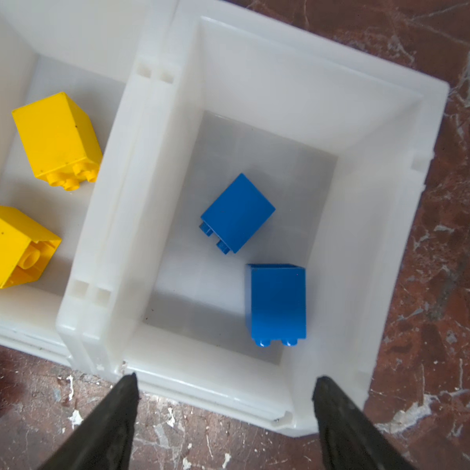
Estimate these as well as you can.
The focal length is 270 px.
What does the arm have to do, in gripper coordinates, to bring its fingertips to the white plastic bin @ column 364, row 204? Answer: Right: 7.3 centimeters / up: 4.1 centimeters / forward: 6.2 centimeters.
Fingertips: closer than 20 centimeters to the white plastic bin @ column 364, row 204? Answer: Yes.
